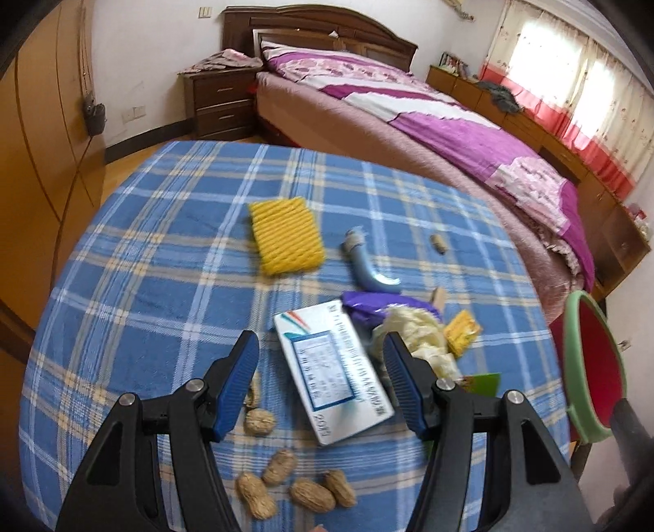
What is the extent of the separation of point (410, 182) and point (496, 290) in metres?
0.198

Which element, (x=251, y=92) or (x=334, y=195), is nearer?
(x=334, y=195)

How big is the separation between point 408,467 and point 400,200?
0.291m

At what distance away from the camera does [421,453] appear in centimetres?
13.2

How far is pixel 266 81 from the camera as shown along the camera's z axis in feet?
3.780

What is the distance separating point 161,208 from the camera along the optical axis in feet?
0.739

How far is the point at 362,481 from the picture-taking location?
0.118 metres

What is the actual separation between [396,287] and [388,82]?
187.3cm

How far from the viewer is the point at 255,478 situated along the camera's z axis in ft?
0.338

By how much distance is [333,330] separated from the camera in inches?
6.32

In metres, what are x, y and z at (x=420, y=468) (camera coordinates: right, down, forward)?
(0.067, 0.137, 0.125)

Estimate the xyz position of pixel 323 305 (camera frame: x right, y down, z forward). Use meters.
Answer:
(-0.001, 0.024, 0.170)

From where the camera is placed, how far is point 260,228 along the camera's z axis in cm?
21.0

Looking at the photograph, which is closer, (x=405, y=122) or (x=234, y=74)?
(x=405, y=122)

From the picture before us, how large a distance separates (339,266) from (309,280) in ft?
0.105

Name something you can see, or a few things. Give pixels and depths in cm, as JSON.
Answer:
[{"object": "blue plaid tablecloth", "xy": [164, 254], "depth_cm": 19.3}, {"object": "white box", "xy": [331, 368], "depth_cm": 14.4}]

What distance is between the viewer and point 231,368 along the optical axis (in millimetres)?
85

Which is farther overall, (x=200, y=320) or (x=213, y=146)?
(x=213, y=146)
